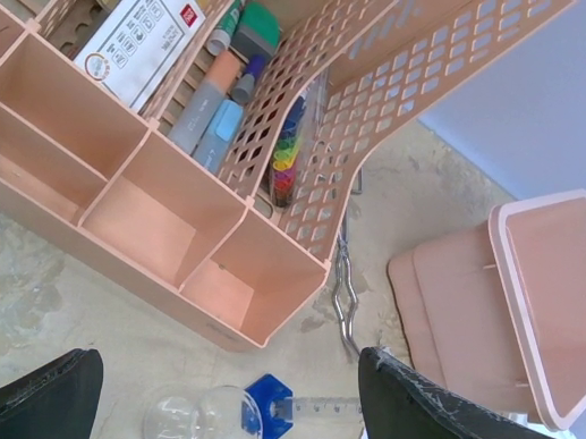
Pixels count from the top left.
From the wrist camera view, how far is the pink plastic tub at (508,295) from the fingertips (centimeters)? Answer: 37.1 centimeters
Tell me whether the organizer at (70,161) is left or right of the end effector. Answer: left
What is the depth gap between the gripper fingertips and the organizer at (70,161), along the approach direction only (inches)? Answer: 6.5 inches
